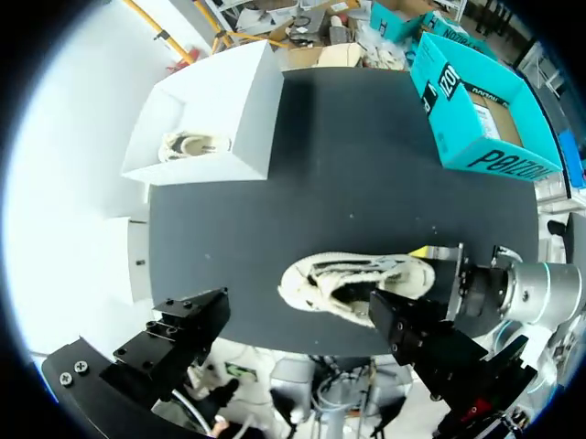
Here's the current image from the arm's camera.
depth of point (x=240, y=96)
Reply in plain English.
I'd say 41.4 cm.
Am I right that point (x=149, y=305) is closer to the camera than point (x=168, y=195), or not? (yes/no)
no
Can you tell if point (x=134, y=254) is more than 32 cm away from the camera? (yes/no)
yes
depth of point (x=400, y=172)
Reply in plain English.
Estimated at 32.9 cm.
